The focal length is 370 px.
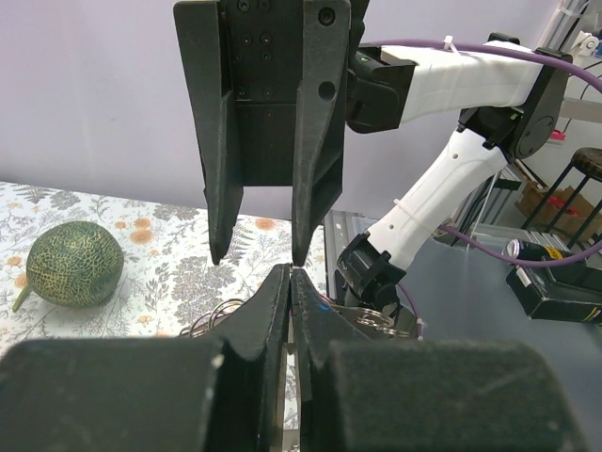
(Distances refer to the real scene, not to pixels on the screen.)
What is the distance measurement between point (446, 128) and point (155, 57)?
0.551 m

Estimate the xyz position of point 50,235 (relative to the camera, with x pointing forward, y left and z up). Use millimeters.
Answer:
(482, 321, -9)

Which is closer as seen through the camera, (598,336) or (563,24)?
(563,24)

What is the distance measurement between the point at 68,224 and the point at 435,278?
62.9cm

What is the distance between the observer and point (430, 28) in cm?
59.5

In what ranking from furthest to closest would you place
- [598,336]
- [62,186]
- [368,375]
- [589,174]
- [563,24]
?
[589,174] → [62,186] → [598,336] → [563,24] → [368,375]

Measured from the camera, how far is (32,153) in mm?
752

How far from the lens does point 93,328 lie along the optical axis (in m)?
0.516

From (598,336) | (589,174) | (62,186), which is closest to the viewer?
(598,336)

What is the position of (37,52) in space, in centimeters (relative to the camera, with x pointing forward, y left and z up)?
(63.8, 44.9, 31.0)

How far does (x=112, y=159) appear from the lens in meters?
0.756

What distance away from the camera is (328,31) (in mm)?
165

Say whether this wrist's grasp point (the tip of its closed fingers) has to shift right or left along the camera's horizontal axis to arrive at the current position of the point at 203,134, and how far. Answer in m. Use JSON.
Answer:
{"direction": "left", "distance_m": 0.040}

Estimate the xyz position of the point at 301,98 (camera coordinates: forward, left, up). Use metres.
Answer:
(0.169, -0.004, 0.060)

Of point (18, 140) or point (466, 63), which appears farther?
point (18, 140)

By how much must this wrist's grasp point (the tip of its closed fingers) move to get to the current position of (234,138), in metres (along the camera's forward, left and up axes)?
(0.040, 0.029, 0.064)

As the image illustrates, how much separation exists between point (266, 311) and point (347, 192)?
73.2cm

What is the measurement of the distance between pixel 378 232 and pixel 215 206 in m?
0.378

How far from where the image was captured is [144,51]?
0.633 meters

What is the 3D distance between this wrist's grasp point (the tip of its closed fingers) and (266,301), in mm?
47

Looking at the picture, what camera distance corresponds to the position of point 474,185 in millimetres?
458

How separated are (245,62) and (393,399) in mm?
188

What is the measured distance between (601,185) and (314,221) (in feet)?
9.045

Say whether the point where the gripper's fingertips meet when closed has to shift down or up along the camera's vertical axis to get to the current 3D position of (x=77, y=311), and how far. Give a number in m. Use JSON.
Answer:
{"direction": "down", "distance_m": 0.101}

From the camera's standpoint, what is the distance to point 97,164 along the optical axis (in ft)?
2.505

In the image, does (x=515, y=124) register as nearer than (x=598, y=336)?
Yes

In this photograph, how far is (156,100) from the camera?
2.238 ft
